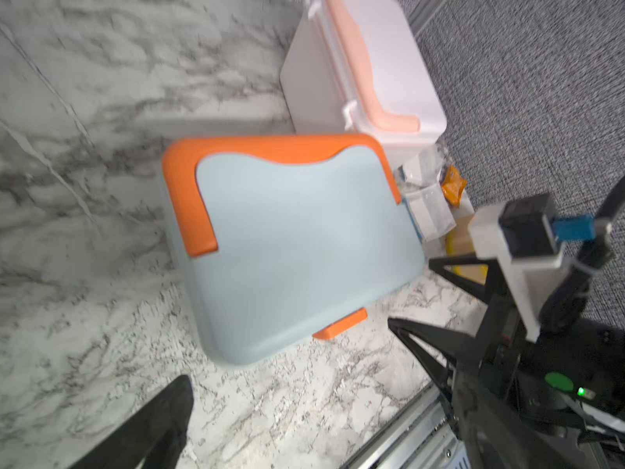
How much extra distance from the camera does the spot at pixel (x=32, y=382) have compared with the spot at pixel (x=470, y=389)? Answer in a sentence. It's 13 centimetres farther away.
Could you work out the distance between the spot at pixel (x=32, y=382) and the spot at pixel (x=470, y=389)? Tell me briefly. Around 31 centimetres.
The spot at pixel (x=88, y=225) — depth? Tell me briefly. Around 26 centimetres.
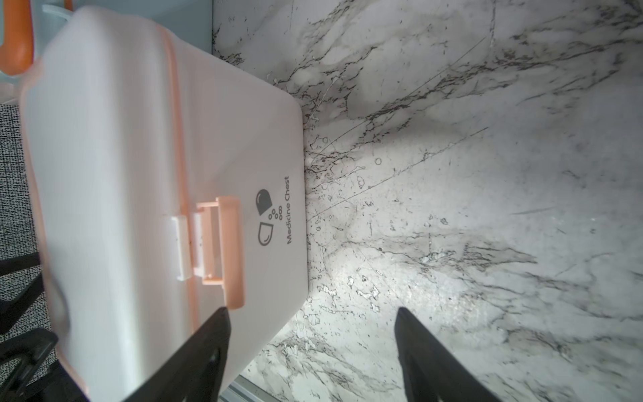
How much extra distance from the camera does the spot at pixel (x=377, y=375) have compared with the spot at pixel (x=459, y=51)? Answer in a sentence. It's 5 centimetres farther away.
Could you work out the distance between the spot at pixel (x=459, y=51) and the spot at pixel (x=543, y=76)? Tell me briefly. Around 5 centimetres.
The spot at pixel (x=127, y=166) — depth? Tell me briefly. Around 10 centimetres.
